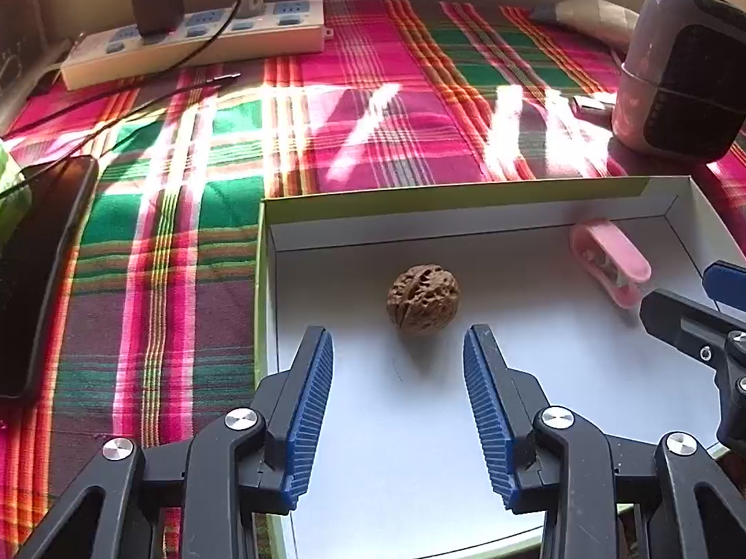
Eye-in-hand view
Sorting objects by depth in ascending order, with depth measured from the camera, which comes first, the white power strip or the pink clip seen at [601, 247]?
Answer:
the pink clip
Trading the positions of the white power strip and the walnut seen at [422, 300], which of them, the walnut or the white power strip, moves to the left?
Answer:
the walnut
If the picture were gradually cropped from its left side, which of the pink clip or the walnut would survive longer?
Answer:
the pink clip
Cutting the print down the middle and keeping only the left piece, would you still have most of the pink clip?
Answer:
no
